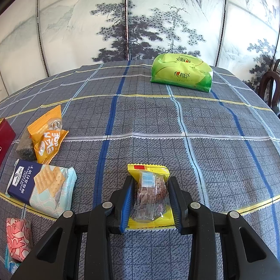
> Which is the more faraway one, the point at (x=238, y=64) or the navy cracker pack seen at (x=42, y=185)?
the point at (x=238, y=64)
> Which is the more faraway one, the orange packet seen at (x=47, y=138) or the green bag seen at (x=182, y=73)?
the green bag
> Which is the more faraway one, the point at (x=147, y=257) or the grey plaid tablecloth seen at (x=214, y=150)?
the grey plaid tablecloth seen at (x=214, y=150)
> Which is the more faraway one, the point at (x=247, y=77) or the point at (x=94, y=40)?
the point at (x=247, y=77)
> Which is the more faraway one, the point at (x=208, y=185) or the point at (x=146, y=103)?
the point at (x=146, y=103)
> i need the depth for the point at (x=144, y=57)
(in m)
0.556 metres
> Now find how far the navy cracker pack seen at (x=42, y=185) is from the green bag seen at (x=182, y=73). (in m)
0.298 metres
